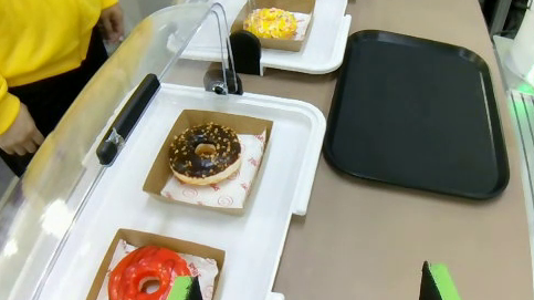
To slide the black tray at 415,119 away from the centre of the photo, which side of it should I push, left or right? left
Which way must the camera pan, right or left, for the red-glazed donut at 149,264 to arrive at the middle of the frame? left
